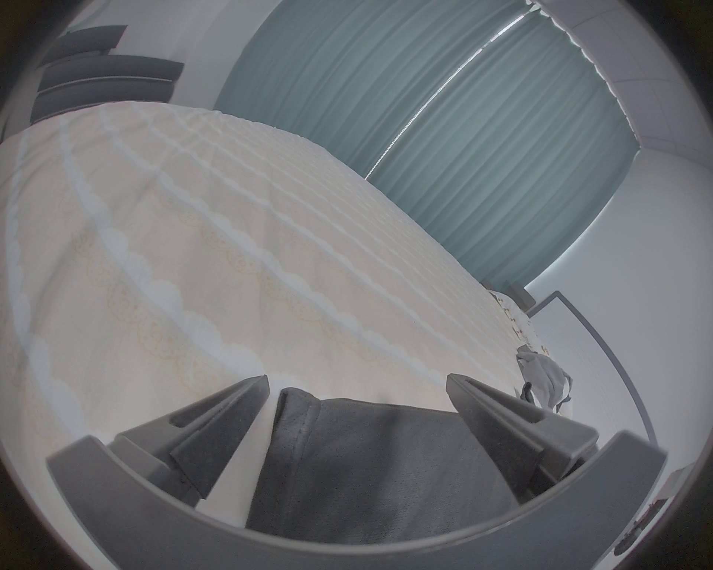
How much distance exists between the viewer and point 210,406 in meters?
0.053

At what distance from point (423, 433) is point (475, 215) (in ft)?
5.349

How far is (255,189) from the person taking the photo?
20.9cm

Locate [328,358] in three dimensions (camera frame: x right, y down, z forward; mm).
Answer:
(-19, 50, 126)

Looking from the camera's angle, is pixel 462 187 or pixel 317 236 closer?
pixel 317 236

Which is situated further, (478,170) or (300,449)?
(478,170)

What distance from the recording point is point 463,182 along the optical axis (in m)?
1.214

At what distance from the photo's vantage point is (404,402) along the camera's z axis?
0.138 metres

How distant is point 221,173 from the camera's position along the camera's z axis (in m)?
0.185

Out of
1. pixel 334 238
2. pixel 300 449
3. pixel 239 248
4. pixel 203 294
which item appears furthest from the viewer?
pixel 334 238

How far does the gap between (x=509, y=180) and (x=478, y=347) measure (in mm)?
1495

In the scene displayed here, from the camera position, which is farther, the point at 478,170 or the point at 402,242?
the point at 478,170

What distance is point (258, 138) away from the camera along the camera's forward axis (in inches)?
14.51

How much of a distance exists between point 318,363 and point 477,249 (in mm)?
1721

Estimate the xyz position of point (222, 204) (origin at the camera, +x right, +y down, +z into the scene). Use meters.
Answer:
(-0.128, -0.077, 0.154)

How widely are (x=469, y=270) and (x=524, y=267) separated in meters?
0.540

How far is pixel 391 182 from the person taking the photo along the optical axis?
1343mm

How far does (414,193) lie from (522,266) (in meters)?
1.186

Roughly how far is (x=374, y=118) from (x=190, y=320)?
1619 millimetres

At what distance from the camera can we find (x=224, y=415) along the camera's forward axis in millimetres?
53

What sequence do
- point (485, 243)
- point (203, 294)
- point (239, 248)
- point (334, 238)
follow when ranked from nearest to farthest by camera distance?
point (203, 294) → point (239, 248) → point (334, 238) → point (485, 243)

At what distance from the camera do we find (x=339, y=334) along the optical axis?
146 mm

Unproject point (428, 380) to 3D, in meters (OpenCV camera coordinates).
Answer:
(0.073, 0.096, 0.175)
